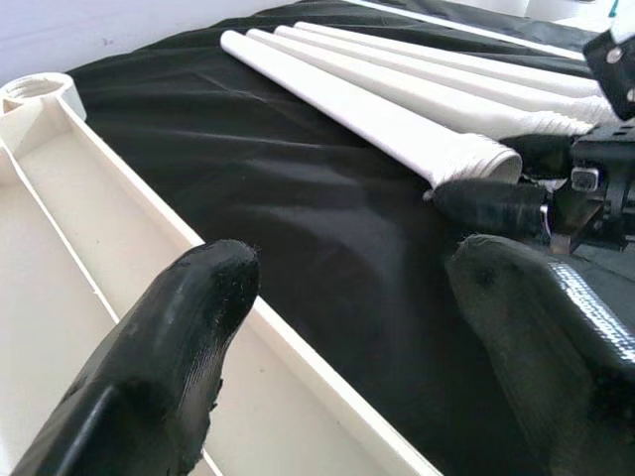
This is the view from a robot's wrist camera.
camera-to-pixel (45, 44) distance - 49.3 centimeters
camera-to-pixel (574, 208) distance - 20.1 centimeters
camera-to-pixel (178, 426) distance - 6.1 centimeters
